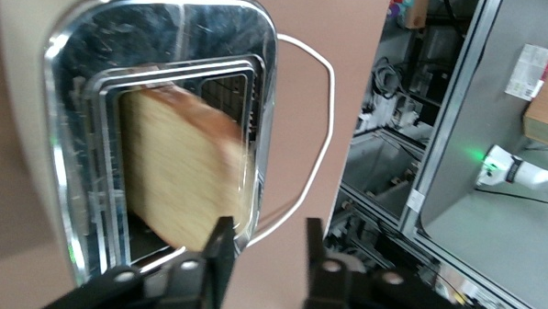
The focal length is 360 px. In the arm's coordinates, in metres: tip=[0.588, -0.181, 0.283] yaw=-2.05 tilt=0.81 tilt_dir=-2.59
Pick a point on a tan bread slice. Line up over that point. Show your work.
Tan bread slice: at (180, 162)
Where the gripper would land: (245, 214)
Error right in the picture ≈ -0.016 m
Error up in the picture ≈ 0.023 m
Picture right, in the arm's axes = (cos(yaw), sin(yaw)) = (cos(-2.05), sin(-2.05)) = (-0.461, -0.887)
Picture up, in the arm's axes = (-sin(yaw), cos(yaw)) = (0.887, -0.461)
Move = error right × picture right + error up × picture up = -0.016 × (-0.461, -0.887) + 0.023 × (0.887, -0.461) = (0.028, 0.004) m
Goal = tip + move = (0.588, -0.181) + (0.028, 0.004) = (0.616, -0.177) m
Length of the move = √(0.028² + 0.004²) = 0.028 m
Lined up already (within 0.02 m)? 0.028 ≥ 0.02, so no
